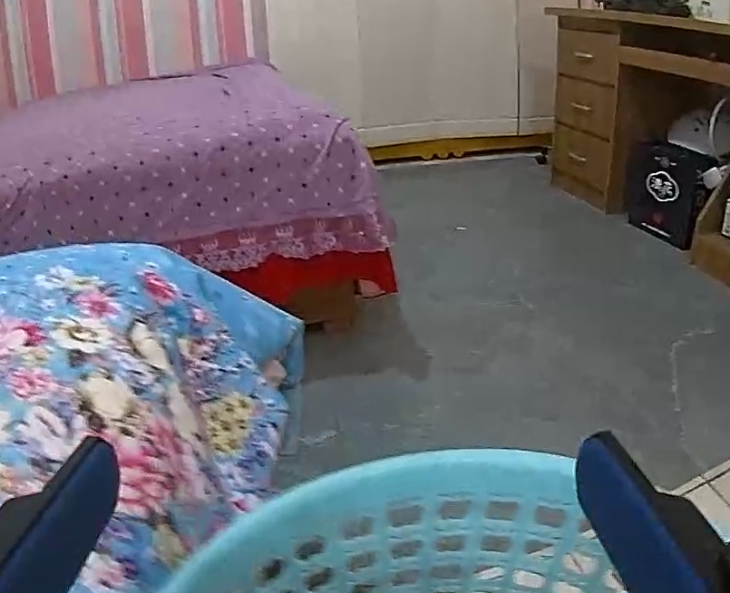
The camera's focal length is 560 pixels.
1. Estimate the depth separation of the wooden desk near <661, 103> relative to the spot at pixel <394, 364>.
54.0 centimetres.
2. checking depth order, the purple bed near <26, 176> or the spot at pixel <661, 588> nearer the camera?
The spot at pixel <661, 588>.
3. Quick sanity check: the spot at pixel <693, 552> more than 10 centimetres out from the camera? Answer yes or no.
No.
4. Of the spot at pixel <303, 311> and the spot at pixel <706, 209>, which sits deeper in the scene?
The spot at pixel <706, 209>.
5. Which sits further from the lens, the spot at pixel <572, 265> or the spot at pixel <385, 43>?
The spot at pixel <385, 43>.
